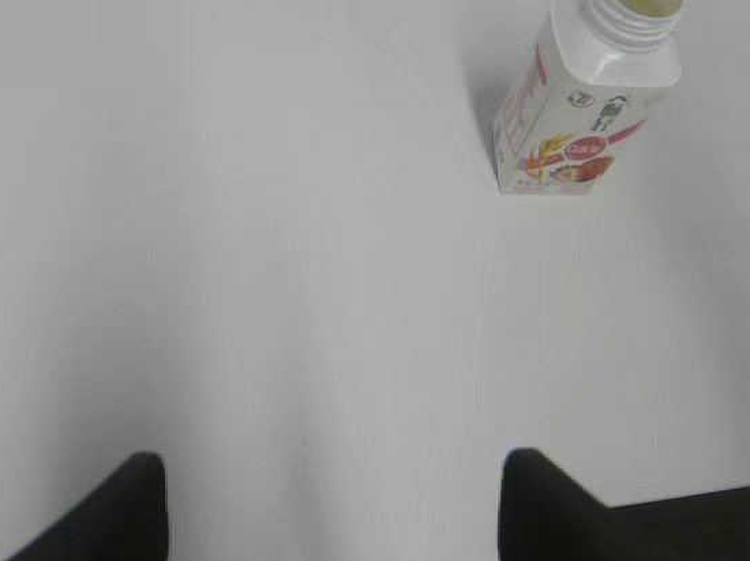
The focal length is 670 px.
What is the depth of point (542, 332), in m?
0.341
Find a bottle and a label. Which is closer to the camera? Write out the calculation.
Bottle: pixel (603, 61), depth ≈ 27.4 cm
Label: pixel (561, 128), depth ≈ 30.9 cm
Compare the depths: 27.4 < 30.9
Closer: bottle
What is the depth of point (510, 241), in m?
0.361
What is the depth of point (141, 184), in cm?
37.9
